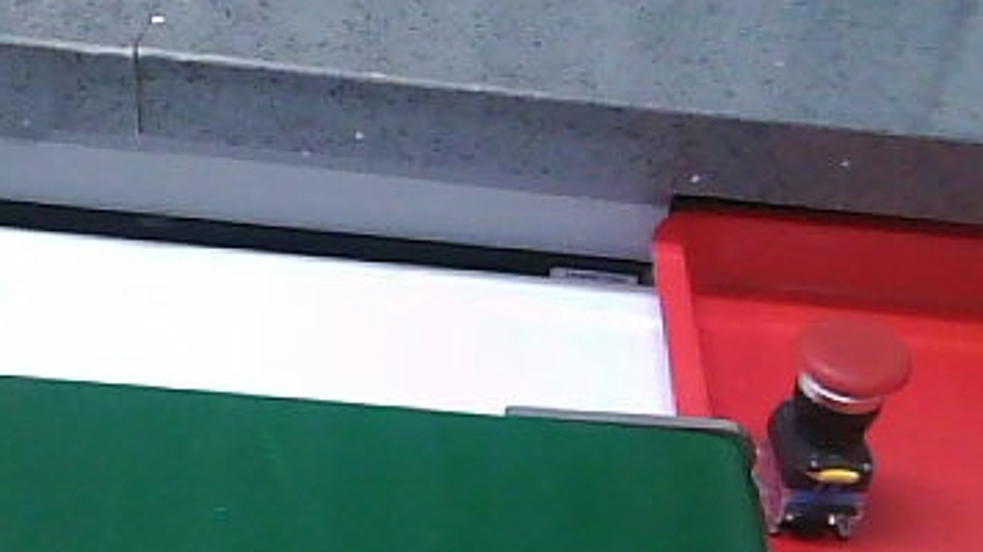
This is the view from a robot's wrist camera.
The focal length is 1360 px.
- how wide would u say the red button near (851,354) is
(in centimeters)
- The real width of the red button near (851,354) is roughly 3.6 centimeters.
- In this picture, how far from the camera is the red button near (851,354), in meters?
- The distance from the camera to the red button near (851,354) is 0.449 meters.
